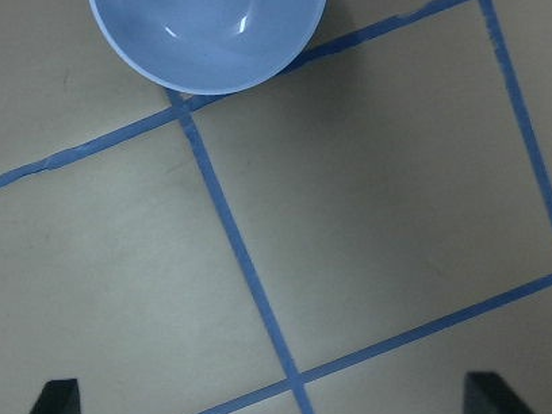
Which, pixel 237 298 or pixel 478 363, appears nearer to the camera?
pixel 237 298

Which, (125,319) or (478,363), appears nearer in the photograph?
(125,319)

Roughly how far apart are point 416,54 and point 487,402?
0.376 meters

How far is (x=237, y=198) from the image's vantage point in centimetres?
48.0

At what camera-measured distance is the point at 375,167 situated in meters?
0.490

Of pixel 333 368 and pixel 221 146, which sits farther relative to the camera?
pixel 333 368

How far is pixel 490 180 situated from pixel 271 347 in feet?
0.708

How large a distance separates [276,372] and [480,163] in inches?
9.07

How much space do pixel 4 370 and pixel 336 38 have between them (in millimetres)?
360

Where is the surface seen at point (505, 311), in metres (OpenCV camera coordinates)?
(0.183, 0.084, 0.531)

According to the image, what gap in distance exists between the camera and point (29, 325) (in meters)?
0.478

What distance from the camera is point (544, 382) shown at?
0.550 metres

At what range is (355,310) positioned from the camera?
1.685 feet

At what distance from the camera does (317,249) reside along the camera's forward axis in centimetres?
49.8

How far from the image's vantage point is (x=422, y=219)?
0.505 m

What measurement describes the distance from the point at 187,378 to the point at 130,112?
0.215m

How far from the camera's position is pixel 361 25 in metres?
0.466

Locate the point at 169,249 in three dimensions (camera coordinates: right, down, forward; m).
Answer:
(-0.082, 0.033, 0.481)

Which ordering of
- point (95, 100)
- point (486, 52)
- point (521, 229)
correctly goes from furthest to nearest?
1. point (521, 229)
2. point (486, 52)
3. point (95, 100)

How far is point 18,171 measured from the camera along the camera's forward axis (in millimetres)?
451

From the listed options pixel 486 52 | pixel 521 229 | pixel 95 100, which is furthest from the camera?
pixel 521 229

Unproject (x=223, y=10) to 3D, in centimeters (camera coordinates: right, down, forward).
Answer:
(-3.7, -14.1, 44.1)

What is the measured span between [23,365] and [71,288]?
73mm
